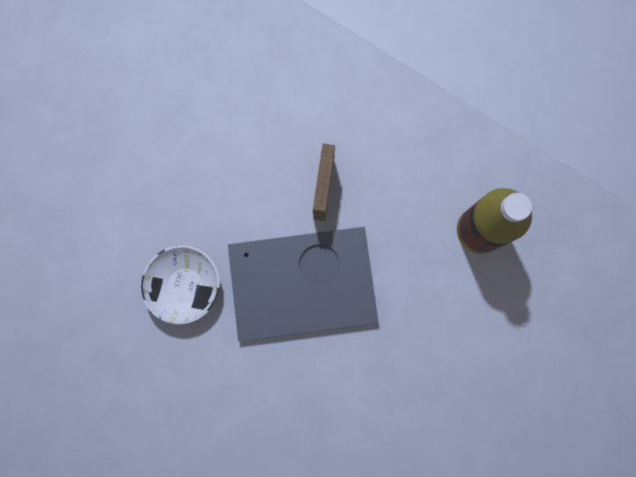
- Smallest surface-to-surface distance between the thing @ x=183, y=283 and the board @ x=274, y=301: 1.9cm
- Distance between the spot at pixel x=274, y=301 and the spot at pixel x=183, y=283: 12.6cm
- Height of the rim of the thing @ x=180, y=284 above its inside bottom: 2.4cm
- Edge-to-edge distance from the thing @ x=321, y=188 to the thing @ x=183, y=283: 14.3cm
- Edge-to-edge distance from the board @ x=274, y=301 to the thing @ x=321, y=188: 1.6cm
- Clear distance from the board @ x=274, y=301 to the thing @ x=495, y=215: 12.3cm
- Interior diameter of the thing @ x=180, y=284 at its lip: 9.7cm
